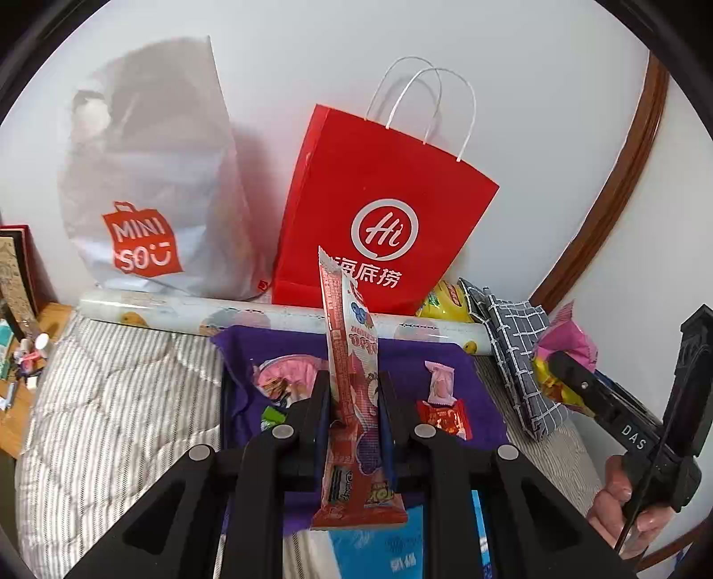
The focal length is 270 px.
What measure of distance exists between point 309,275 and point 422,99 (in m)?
0.297

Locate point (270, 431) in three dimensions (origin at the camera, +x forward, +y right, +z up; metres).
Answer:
(0.076, -0.025, -0.037)

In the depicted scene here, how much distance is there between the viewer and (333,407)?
0.100 meters

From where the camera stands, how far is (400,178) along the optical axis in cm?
27.4

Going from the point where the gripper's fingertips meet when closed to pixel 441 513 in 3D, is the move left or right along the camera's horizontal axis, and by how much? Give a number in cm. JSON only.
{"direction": "right", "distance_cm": 2.0}

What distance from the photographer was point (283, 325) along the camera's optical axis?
1.000ft

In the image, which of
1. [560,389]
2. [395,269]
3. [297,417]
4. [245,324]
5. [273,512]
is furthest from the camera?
[395,269]

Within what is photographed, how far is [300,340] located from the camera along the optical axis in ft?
1.014

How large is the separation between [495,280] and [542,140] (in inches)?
13.68

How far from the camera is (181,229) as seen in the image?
22.5cm

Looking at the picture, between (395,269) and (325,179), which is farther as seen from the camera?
(395,269)

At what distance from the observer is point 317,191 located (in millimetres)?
272

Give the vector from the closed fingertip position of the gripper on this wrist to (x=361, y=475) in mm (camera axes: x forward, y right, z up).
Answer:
(-43, 4, -26)

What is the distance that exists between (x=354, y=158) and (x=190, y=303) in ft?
0.775

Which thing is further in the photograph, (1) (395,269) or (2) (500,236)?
(2) (500,236)

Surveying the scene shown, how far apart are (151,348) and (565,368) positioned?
1.302ft

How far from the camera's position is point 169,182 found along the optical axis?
0.602ft

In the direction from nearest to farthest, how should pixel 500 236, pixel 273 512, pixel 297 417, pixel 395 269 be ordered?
pixel 273 512, pixel 297 417, pixel 395 269, pixel 500 236

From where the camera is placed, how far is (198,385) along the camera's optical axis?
0.249 metres

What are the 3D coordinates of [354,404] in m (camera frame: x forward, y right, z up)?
(0.099, 0.001, -0.035)

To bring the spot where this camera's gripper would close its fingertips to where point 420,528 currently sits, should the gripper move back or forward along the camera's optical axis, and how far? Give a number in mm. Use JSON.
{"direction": "forward", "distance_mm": 27}

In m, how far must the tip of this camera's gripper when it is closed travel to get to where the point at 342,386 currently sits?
0.030

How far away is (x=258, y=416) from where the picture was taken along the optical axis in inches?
9.70

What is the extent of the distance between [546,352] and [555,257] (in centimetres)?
58.2

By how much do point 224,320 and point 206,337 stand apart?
0.045 meters

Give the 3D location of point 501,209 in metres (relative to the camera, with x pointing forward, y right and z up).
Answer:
(0.445, 0.287, 0.193)

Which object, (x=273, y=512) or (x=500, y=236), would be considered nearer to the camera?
(x=273, y=512)
